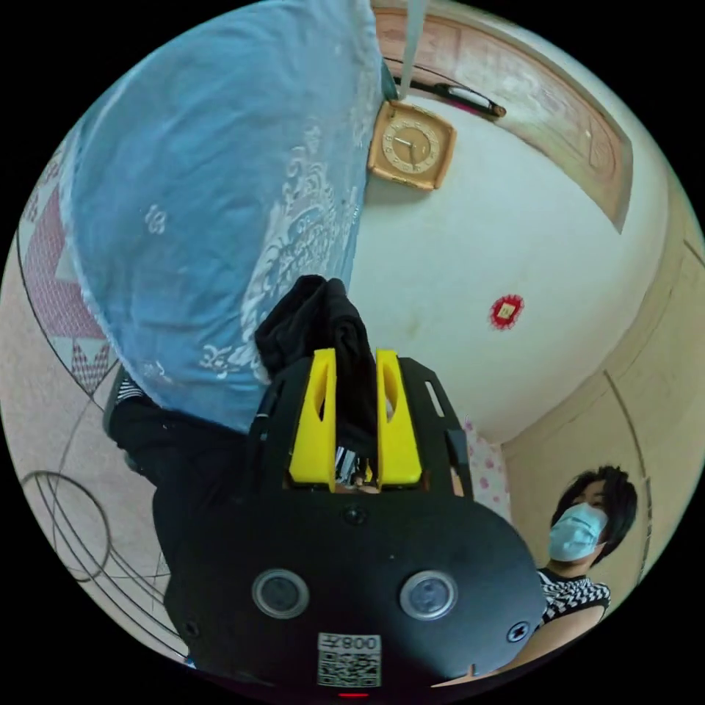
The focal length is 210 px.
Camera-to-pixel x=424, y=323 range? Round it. Roughly 1.7 metres
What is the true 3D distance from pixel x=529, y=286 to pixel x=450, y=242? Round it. Roughly 0.8 metres
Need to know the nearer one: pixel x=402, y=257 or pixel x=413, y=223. Pixel x=413, y=223
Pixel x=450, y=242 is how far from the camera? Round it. Roughly 1.2 metres
